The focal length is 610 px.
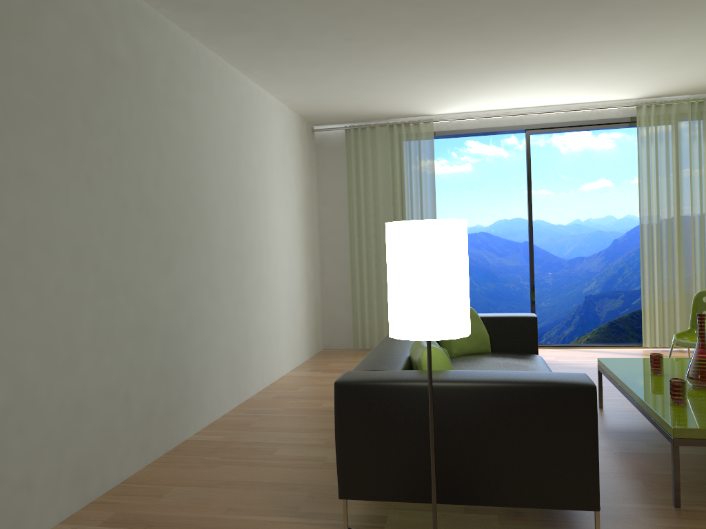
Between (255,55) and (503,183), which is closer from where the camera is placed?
(255,55)

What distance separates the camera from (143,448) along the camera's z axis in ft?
11.1

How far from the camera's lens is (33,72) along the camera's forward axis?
262cm

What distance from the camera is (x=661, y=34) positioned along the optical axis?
442cm

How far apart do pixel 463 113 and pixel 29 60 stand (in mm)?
4969

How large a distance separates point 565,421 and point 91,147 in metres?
2.49

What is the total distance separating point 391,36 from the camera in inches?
168

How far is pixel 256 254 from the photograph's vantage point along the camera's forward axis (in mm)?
5186

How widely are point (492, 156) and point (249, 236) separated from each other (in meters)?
8.90

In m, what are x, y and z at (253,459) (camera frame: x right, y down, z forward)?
(-0.56, 1.10, 3.43)

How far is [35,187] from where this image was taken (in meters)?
2.61

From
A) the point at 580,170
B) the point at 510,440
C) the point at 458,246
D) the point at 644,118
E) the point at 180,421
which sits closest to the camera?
the point at 458,246

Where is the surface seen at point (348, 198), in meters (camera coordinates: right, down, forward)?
(-0.05, -0.77, 7.05)

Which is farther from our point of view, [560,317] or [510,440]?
[560,317]

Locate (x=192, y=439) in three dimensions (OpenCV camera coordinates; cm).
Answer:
(-101, 110, 385)

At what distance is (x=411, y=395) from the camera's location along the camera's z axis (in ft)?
7.87

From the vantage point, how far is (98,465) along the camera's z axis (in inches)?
117

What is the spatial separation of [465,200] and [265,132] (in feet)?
26.5

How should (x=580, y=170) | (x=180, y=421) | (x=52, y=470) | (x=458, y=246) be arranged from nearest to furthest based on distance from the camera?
(x=458, y=246) < (x=52, y=470) < (x=180, y=421) < (x=580, y=170)

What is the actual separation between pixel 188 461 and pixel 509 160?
10764mm

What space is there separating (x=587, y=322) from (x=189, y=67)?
10.6 meters

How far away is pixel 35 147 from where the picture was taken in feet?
8.59

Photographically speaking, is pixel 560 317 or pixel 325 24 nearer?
pixel 325 24
